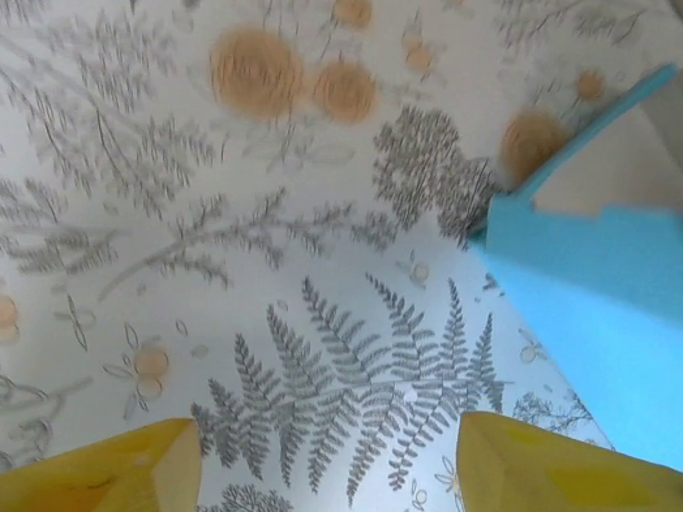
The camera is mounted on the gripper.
In this image, the depth of pixel [250, 188] is roughly 8in.
From where the picture was taken, pixel [576, 60] is about 11in away.
Relative to the camera, pixel [25, 261] sits at a depth of 7in.
Measured from the camera, the closer of pixel [77, 334] and pixel [510, 3] is pixel [77, 334].
From the viewpoint of this photo, pixel [167, 401] is 8in away.
Measured from the camera, pixel [200, 11] is 8in away.
A straight line from pixel [25, 261] to pixel [250, 188] would be 4in long.
Taking depth into account, pixel [167, 401] and pixel [200, 11] are 6in apart.
